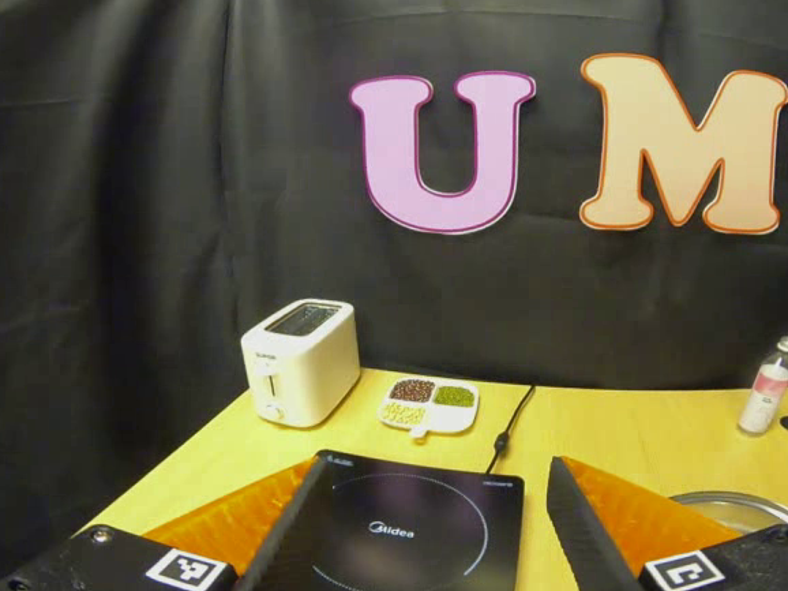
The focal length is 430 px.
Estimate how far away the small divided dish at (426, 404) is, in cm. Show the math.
Real size ≈ 14.9 cm
Opposite edges: (378, 408), (476, 408)
Size in pixels = 476 - 378 = 98 px
Depth = focal length · real size / size in pixels = 430 · 14.9 / 98 = 65.4 cm
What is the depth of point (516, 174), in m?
0.615
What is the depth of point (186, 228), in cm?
68.7
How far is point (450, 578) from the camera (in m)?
0.298
